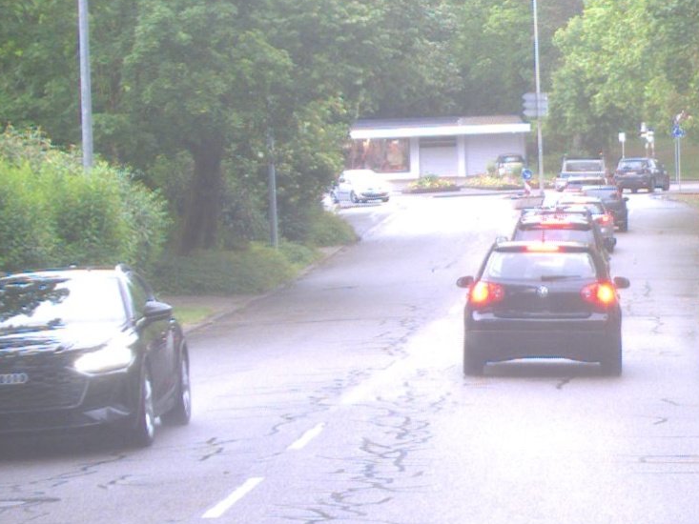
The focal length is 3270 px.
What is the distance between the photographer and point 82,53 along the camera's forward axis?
187 ft

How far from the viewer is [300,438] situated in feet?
82.0

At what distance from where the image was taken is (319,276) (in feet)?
245

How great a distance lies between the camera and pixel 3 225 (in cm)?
4132

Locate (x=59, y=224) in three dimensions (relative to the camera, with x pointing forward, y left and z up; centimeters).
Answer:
(4185, 369, 47)

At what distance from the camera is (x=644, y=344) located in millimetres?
34919

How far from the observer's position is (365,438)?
2469 cm

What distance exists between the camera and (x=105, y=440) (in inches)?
1028

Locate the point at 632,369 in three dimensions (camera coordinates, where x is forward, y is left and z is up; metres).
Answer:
(35.33, -3.06, -1.16)

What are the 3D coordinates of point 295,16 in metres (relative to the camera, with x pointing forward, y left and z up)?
(62.34, 1.04, 4.63)

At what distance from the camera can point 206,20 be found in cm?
5451

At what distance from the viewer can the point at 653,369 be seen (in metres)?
35.4
